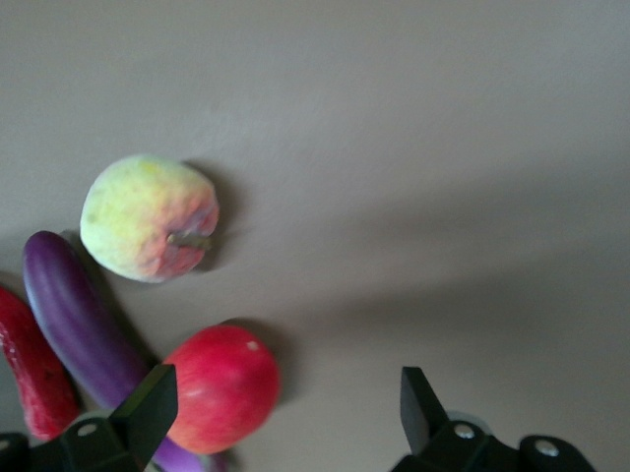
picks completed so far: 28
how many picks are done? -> 28 picks are done so far.
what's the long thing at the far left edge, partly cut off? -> a wrinkled red pepper
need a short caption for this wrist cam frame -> Fake produce near a black gripper
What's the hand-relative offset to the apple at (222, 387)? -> 4.4 cm to the left; 3.5 cm down; 5.5 cm forward
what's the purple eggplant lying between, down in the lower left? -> It's between the wrinkled red pepper and the round red fruit.
